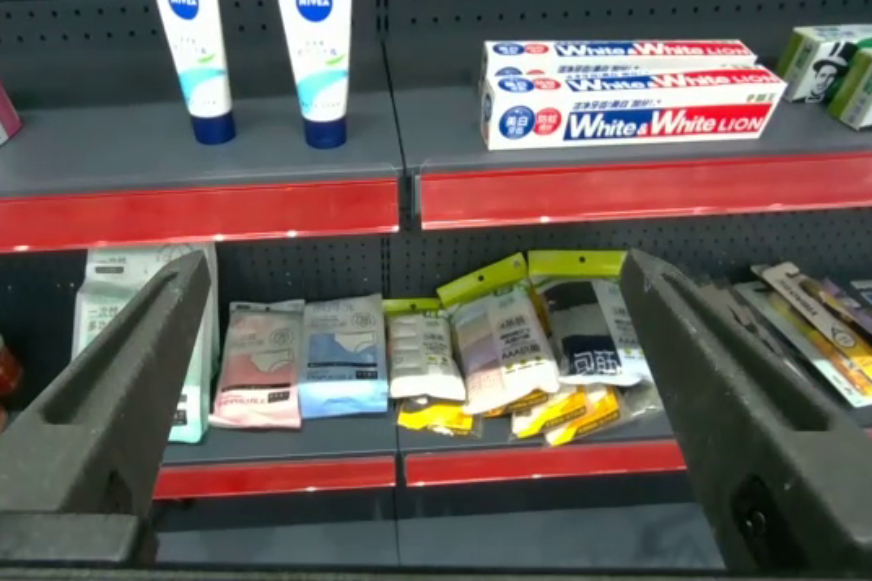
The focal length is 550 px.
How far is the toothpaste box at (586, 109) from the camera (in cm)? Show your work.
Actual span ≈ 21.9 cm
Endpoints: (481, 114), (775, 102)
Span in the image = √((775 - 481)² + (114 - 102)²) = 294 px
Distance from the camera = focal length × actual span / span in the image = 550 × 21.9 / 294 = 41.0 cm
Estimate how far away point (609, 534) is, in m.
1.008
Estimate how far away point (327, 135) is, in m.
0.421
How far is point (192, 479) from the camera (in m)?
0.707
